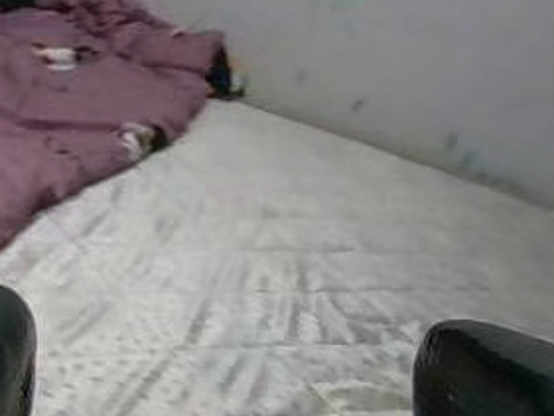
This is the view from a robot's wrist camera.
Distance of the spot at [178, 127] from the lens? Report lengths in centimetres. Approximately 118.6 centimetres.
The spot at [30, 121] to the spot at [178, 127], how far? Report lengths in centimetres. roughly 28.7 centimetres
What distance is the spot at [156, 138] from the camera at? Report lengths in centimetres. The depth is 110.3 centimetres.
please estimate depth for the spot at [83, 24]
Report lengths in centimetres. The depth is 143.5 centimetres.
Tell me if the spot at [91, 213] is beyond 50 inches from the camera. no
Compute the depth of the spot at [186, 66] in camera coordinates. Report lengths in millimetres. That's 1416 millimetres.
